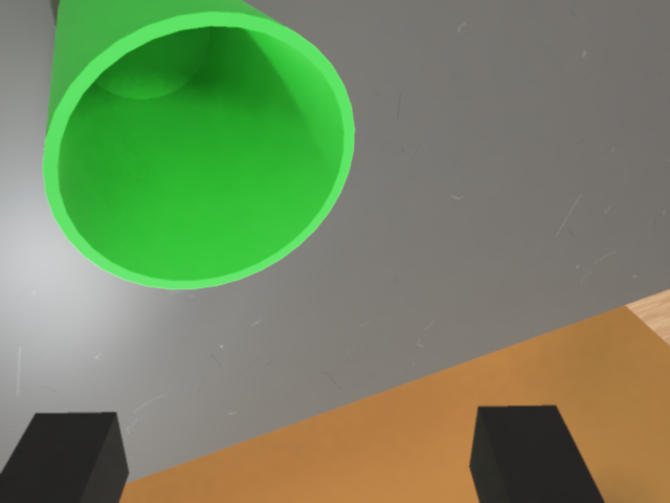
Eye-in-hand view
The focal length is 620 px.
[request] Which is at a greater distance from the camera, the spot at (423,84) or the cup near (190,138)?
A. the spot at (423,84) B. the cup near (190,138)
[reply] A. the spot at (423,84)
